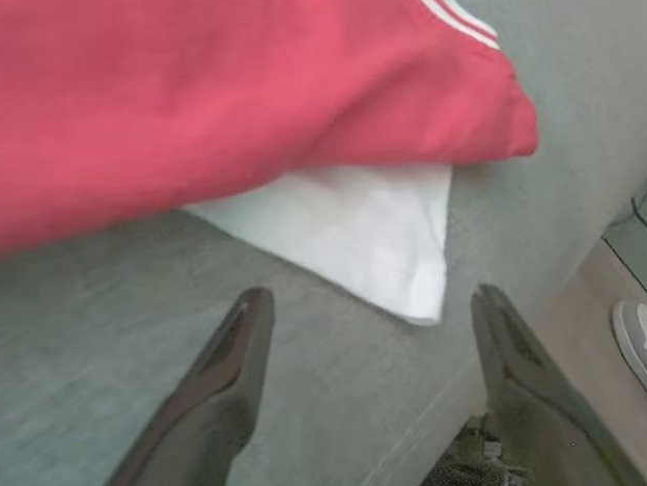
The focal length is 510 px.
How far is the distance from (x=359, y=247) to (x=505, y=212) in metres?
0.084

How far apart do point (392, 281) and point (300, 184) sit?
4.0 cm

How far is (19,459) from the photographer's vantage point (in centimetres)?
9.6

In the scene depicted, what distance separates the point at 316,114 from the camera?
13.8cm

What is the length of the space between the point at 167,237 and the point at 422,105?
0.304ft

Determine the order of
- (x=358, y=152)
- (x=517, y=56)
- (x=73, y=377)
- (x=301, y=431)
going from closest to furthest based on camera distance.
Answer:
(x=73, y=377) → (x=301, y=431) → (x=358, y=152) → (x=517, y=56)

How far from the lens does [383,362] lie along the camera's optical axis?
0.148 m

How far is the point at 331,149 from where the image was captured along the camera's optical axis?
152 millimetres

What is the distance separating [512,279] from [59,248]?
0.154m

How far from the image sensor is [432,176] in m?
0.181

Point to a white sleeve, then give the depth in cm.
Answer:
(359,228), 15.5 cm

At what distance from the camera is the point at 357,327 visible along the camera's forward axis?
0.146 metres

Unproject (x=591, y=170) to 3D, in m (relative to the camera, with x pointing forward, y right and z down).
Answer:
(0.252, 0.139, -0.038)

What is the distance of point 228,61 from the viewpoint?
0.448 ft

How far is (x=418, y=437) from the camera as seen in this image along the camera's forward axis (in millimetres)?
148

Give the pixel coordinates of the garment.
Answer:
(17, 53)

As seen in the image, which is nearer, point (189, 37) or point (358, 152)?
point (189, 37)

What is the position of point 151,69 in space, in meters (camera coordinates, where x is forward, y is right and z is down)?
(0.124, -0.040, -0.041)

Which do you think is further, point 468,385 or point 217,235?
point 468,385
